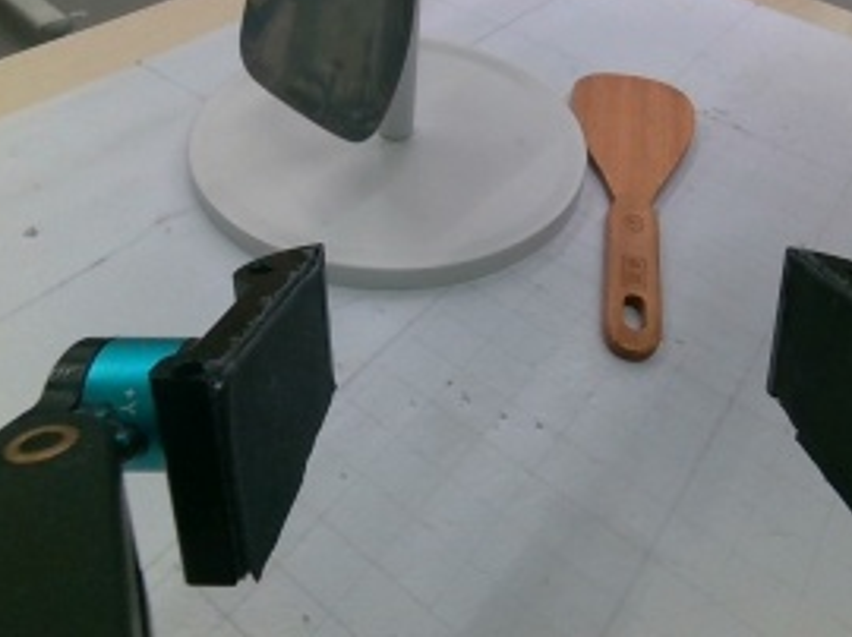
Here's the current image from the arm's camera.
Input: Edge to edge, how wide is the spatula handle @ <632, 294>? A rough figure will do. Spell it out.
Output: Twenty-three millimetres.
Input: The spatula handle @ <632, 294> to the wooden spatula @ <635, 115>, how far? A rough figure will do. Spell it out.
Output: One hundred forty-eight millimetres.
Input: the depth at the wooden spatula @ <635, 115>? A rough figure will do. Spell it out.
Output: Four hundred nine millimetres.
